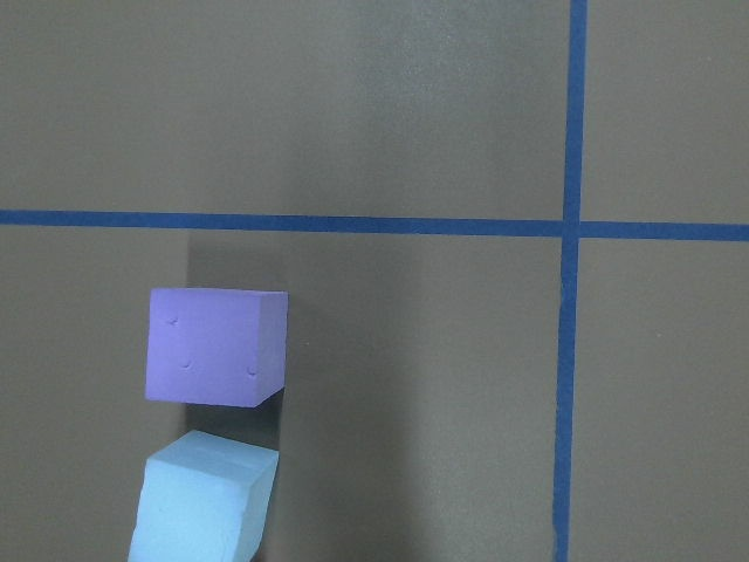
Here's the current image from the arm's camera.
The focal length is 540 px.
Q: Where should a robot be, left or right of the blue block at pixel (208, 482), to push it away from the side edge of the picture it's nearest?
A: left
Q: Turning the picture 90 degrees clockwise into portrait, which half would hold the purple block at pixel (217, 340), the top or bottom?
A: top
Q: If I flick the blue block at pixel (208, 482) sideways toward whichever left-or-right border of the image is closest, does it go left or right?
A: left
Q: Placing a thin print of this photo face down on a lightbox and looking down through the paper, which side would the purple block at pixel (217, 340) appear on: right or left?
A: right
